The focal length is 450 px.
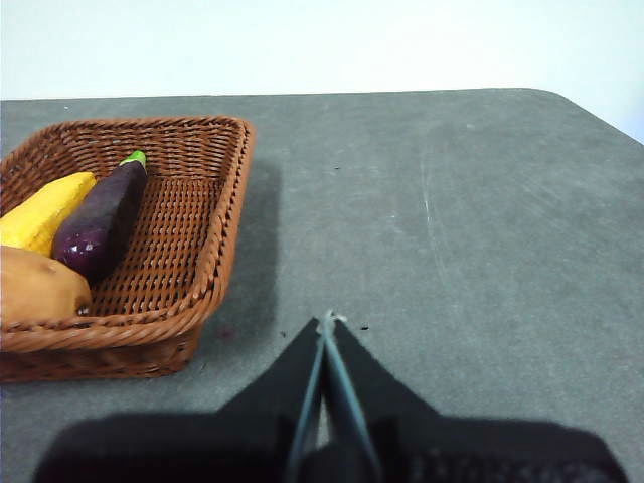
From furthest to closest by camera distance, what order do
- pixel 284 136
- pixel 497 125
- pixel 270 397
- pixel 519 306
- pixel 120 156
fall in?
pixel 497 125
pixel 284 136
pixel 120 156
pixel 519 306
pixel 270 397

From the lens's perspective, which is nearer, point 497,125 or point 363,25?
point 497,125

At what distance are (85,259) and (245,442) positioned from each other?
10.51 inches

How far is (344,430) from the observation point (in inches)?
3.59

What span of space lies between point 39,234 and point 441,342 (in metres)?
0.261

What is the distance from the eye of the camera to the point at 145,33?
0.637 m

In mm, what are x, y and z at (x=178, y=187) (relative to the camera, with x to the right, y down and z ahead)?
(-144, -50, 431)

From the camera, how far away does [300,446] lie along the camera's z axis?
0.264 ft

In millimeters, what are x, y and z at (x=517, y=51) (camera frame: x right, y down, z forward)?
(281, -283, 684)

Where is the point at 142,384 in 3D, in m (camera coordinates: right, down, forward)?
(-0.106, 0.082, 0.259)

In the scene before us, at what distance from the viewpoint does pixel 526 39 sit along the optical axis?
0.674m

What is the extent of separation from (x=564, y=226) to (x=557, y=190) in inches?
2.66

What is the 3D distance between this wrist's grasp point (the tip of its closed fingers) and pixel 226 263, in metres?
0.135

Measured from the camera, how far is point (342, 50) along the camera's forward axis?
0.668m

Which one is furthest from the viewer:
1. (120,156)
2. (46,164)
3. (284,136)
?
(284,136)

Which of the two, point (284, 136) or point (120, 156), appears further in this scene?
point (284, 136)

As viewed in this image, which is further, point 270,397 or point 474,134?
point 474,134

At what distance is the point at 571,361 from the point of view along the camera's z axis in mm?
273

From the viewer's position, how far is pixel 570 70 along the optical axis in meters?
0.706

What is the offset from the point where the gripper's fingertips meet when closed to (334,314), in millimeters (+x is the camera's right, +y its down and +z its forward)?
(3, 24, 170)

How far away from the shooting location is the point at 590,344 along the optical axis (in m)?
0.285

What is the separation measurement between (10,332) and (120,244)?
0.112 metres

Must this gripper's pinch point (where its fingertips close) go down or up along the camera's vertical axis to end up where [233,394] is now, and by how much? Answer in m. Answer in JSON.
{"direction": "down", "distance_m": 0.060}

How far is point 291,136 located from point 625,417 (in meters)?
0.444

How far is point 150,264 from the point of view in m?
0.337

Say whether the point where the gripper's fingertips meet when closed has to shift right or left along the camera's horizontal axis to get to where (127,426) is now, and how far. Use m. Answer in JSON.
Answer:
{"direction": "left", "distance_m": 0.024}

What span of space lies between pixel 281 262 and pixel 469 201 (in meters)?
0.195
